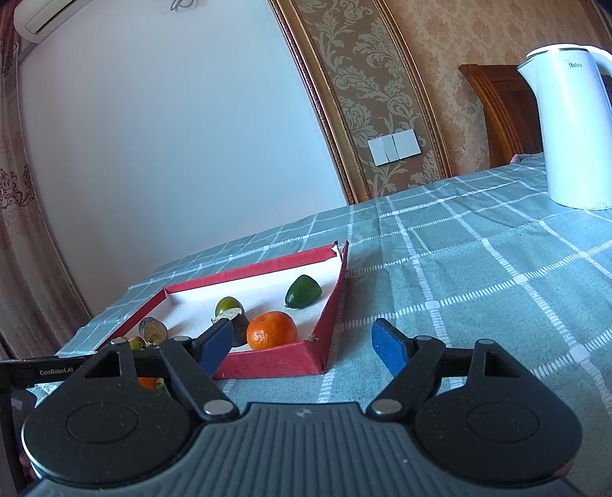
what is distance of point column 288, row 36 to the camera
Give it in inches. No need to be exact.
29in.
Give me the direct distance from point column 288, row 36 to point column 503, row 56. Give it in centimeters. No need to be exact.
98cm.
